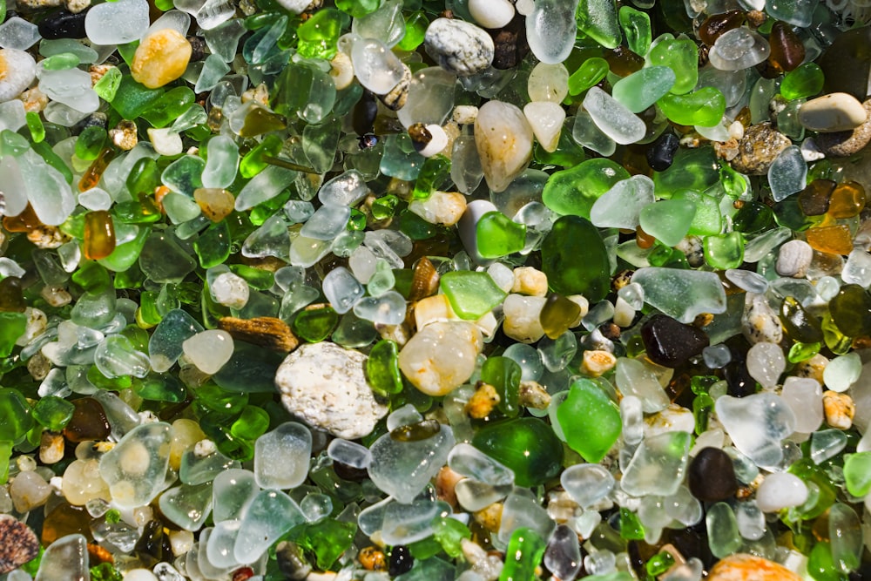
Operator: How far away does the black pebble at pixel [671, 341] sit from the point where this was shot in cm?
Robot: 17
Operator: 7 centimeters — is the gray speckled stone at pixel [329, 389] closer than that to the camera?
Robot: nope
Operator: Need depth of the tan pebble at pixel [161, 57] from the camera. Report lengths in cm.
Robot: 18
Operator: Depth to the bright green glass chunk at pixel [523, 449], please. Report lengths in cm.
Robot: 17
Operator: Give me the direct distance from the smooth white stone at pixel [503, 143] to the gray speckled stone at pixel [329, 389]. Report lengths in cm.
Robot: 5
